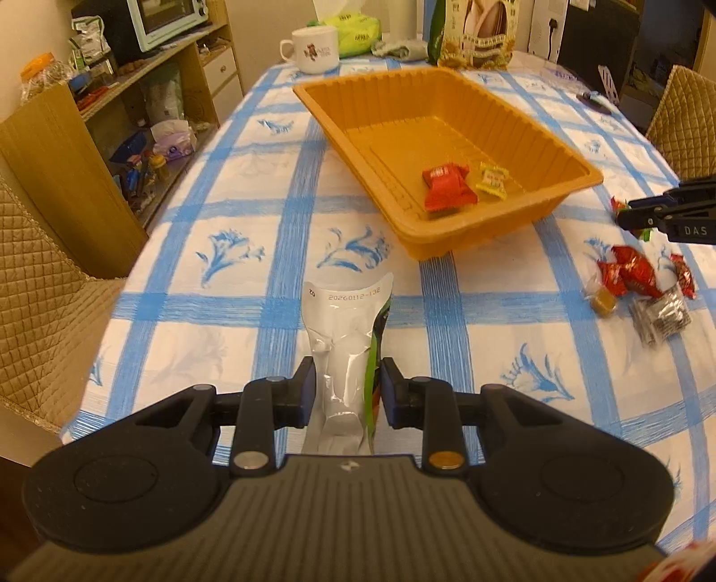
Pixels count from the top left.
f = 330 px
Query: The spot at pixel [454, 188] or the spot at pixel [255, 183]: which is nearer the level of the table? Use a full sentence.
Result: Of the spot at pixel [454, 188] and the spot at pixel [255, 183], the spot at pixel [255, 183] is lower.
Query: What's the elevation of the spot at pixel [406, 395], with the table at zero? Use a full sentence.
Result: The spot at pixel [406, 395] is 102 millimetres above the table.
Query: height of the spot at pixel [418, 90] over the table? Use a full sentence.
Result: The spot at pixel [418, 90] is 38 millimetres above the table.
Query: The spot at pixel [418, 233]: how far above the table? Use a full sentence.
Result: Relative to the table, the height of the spot at pixel [418, 233] is 66 millimetres.
